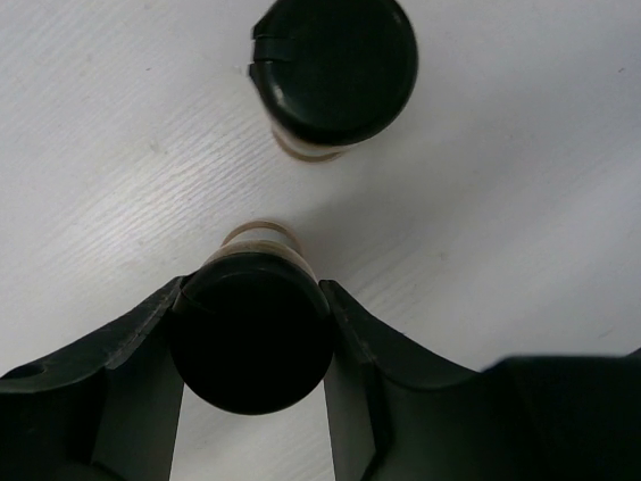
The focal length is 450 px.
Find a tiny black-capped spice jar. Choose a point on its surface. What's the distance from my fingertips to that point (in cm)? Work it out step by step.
Where the fingertips would meet: pixel (256, 287), depth ~ 14.9 cm
Tiny black-capped spice jar: pixel (334, 67), depth ~ 10.4 cm
Forward = object depth - fingertip depth = 10.4 - 14.9 = -4.5 cm
Right of the fingertips ~ 2.0 cm
Down from the fingertips ~ -5.7 cm
Total distance = sqrt(forward**2 + right**2 + down**2) = sqrt((-4.5)**2 + 2.0**2 + (-5.7)**2) = 7.5 cm
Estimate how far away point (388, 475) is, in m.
0.068
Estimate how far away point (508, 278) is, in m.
0.212
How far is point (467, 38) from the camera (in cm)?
20.0
